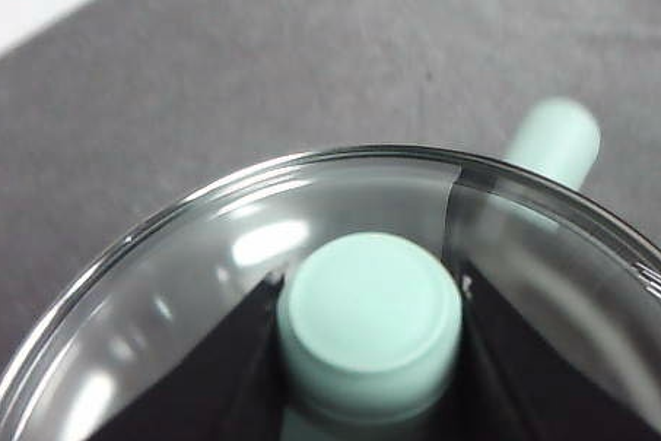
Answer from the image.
Query: Would a depth camera at this viewpoint give the lid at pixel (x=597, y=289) a greater depth reading than the mint-green knob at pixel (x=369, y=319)?
Result: yes
Query: If a depth map placed the lid at the distance where the mint-green knob really is, would the mapped distance for the lid be too low or too high?
Result: too low
Query: If the mint-green knob and the lid were swept rightward together in the camera's view, which of the lid or the mint-green knob would be at the back, liable to be bumped from behind?
Result: the mint-green knob
Query: Suppose a robot must pull the lid, not push it, so it lines up with the image centre. Which side of the lid should the gripper hold, right or left?
Result: left
